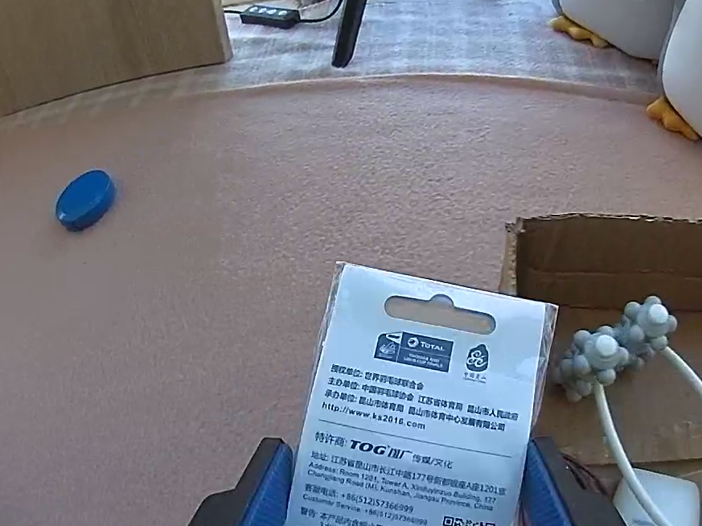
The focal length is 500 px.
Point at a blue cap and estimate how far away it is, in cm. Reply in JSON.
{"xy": [87, 199], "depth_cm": 29.7}
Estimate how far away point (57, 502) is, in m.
0.208
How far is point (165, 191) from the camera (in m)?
0.307
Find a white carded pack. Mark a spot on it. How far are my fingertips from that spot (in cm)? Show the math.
Where the fingertips would meet: at (408, 457), depth ≈ 12.9 cm
White carded pack: at (431, 373), depth ≈ 12.1 cm
Ahead = object depth - fingertip depth = 12.1 - 12.9 = -0.8 cm
Right of the fingertips ≈ 0.5 cm
Down from the fingertips ≈ -2.3 cm
Distance = √(ahead² + right² + down²) = √((-0.8)² + 0.5² + (-2.3)²) = 2.5 cm
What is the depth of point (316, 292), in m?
0.258
